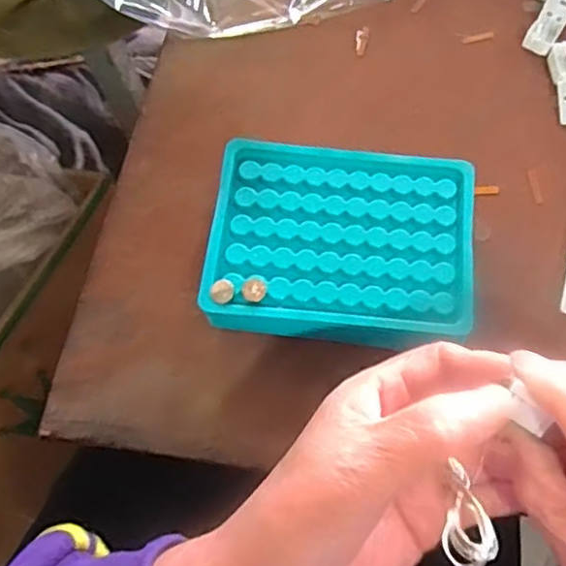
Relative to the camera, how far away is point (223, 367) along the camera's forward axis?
33.6cm

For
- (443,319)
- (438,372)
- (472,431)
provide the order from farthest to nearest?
(443,319) > (438,372) > (472,431)

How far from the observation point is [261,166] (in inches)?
13.42

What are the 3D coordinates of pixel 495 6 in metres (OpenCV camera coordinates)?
(0.143, -0.186, 0.410)

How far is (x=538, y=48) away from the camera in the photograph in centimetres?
39.1

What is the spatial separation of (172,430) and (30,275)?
1.113 feet

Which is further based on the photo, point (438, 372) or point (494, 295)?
point (494, 295)

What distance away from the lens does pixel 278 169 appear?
1.114 ft

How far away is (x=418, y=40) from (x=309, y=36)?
7.2cm

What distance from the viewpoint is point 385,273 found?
316 millimetres

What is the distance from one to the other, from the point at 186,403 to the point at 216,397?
0.050 ft

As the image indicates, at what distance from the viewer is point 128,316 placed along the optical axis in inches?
13.78

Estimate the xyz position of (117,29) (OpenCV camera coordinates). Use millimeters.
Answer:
(-146, -225, 572)

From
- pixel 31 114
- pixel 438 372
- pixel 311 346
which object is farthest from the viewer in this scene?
pixel 31 114

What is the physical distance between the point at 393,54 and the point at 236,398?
0.778ft

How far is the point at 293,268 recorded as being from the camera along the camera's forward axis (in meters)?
0.321

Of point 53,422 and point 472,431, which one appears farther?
point 53,422

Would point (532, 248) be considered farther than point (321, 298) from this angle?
Yes

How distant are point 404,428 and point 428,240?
5.46 inches

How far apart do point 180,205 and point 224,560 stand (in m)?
0.200

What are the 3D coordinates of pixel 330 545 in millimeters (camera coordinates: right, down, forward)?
(16, 86, 215)

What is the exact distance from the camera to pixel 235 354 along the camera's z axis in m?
0.337

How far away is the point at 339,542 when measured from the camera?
0.215 metres
